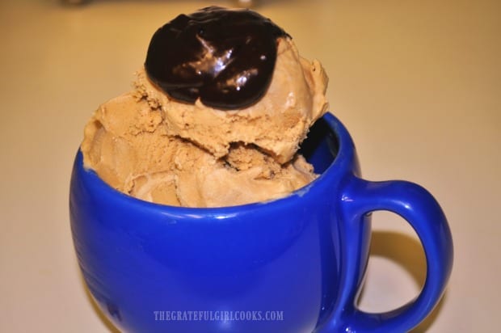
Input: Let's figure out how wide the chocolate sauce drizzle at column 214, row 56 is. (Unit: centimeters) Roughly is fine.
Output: Around 4 centimeters across.
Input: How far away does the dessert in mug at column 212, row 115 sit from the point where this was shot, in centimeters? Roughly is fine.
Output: It's roughly 33 centimeters from the lens.
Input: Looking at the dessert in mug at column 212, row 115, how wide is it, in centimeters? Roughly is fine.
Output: Close to 9 centimeters.
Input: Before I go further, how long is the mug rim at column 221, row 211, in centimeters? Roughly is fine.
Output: About 9 centimeters.
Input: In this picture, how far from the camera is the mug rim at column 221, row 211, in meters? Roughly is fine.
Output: The camera is 0.31 meters from the mug rim at column 221, row 211.
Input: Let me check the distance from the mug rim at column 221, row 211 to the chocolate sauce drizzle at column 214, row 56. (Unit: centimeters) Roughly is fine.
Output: Straight line: 5 centimeters.
